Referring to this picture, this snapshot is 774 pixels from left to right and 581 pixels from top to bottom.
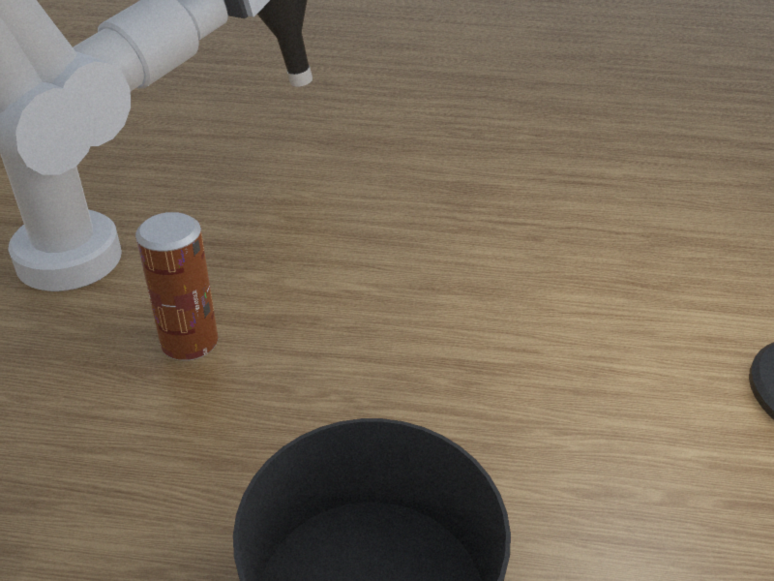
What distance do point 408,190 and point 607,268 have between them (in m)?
0.258

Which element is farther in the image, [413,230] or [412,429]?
[413,230]

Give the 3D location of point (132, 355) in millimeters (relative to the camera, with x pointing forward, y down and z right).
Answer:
(716, 61, -236)

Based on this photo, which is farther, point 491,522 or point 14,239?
point 14,239

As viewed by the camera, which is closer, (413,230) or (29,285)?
(29,285)

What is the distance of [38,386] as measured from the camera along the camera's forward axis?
0.684 meters

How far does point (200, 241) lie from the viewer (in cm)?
65.1

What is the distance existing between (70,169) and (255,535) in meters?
0.419

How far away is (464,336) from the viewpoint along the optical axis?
2.450ft

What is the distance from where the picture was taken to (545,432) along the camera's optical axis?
65.7cm

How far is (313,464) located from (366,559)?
0.080 metres

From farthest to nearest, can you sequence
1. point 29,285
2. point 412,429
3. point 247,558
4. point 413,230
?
1. point 413,230
2. point 29,285
3. point 412,429
4. point 247,558

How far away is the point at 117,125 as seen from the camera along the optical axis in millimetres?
752

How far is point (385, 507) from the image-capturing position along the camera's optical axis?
23.29 inches

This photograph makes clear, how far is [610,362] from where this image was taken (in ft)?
2.375

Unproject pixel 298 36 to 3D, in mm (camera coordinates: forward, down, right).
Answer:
(948, -312, -109)

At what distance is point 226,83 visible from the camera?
1162 millimetres

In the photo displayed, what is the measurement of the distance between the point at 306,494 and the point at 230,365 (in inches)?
7.37

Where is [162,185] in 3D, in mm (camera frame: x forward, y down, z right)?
(941, -128, -274)

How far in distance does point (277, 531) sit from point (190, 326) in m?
0.214

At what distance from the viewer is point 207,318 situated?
0.694 metres

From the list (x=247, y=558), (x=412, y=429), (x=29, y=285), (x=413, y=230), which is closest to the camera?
(x=247, y=558)

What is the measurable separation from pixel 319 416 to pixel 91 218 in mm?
355
